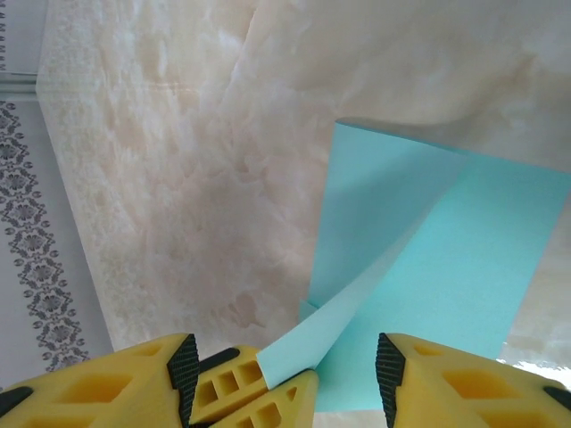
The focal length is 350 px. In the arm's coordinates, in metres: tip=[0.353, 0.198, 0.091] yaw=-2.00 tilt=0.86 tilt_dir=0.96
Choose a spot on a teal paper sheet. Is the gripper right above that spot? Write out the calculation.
Teal paper sheet: pixel (452, 289)
Going straight down, the gripper lands at: (433, 263)
Error right in the picture ≈ 0.010 m
Error up in the picture ≈ -0.009 m
Picture right, in the arm's axes = (cos(yaw), sin(yaw)) = (cos(-2.00), sin(-2.00)) = (-0.416, -0.909)
Picture up, in the arm's axes = (-sin(yaw), cos(yaw)) = (0.909, -0.416)
Move = error right × picture right + error up × picture up = 0.010 × (-0.416, -0.909) + (-0.009) × (0.909, -0.416) = (-0.012, -0.005) m
New position = tip + move = (0.353, 0.198) + (-0.012, -0.005) = (0.341, 0.193) m
Length of the move = √((-0.012)² + (-0.005)²) = 0.013 m
Lined up (within 0.02 m)? 0.013 < 0.02, so yes
